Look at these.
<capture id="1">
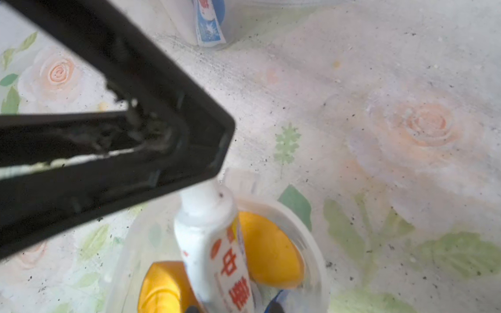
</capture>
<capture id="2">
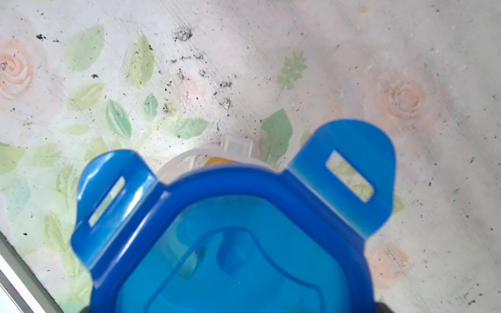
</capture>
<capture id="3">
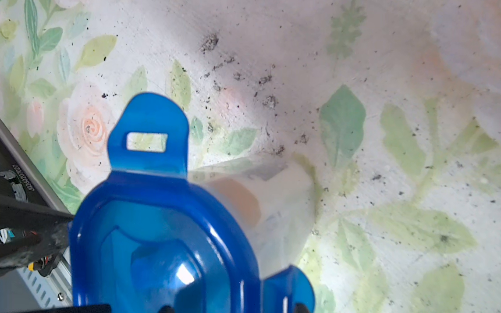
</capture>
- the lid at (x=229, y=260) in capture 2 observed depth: 3 inches
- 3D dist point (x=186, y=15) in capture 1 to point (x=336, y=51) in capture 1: 6 inches
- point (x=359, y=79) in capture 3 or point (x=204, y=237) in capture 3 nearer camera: point (x=204, y=237) in capture 3
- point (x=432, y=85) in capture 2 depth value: 12 inches
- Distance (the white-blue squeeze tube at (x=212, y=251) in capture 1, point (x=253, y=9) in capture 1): 11 inches
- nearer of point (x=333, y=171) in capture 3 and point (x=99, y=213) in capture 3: point (x=99, y=213) in capture 3
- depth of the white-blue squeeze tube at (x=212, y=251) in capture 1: 3 inches
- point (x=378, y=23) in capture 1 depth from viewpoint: 11 inches
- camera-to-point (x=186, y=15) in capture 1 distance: 10 inches
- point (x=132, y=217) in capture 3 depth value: 5 inches
